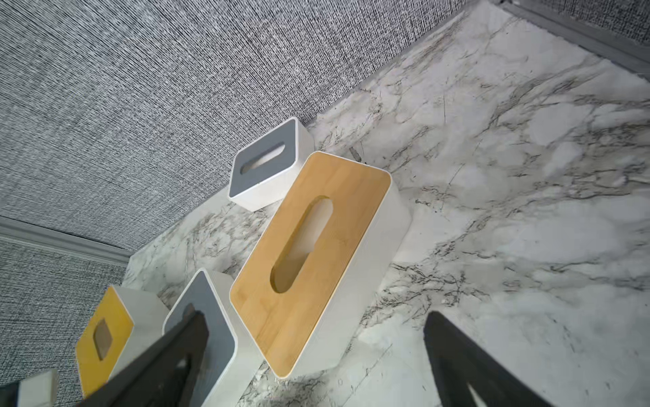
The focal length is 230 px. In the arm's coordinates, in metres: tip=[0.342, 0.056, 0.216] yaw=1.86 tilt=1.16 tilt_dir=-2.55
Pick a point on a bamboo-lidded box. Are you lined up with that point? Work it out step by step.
Bamboo-lidded box: pixel (308, 280)
Spot straight below the gripper: (427, 352)
Offset right in the image ≈ -0.082 m
Offset up in the image ≈ 0.055 m
Image right, in the arm's axes = (cos(yaw), sin(yaw)) = (cos(1.86), sin(1.86)) = (-0.285, 0.958)
Image up, in the arm's axes = (-sin(yaw), cos(yaw)) = (-0.958, -0.285)
Move = offset right × image right + offset up × image up = -0.082 × (-0.285, 0.958) + 0.055 × (-0.958, -0.285) = (-0.029, -0.094) m
Goal = tip + move = (0.342, 0.056) + (-0.029, -0.094) = (0.313, -0.038) m
Distance to move = √((-0.029)² + (-0.094)²) = 0.098 m
Lined up (within 0.02 m)? 0.098 ≥ 0.02, so no
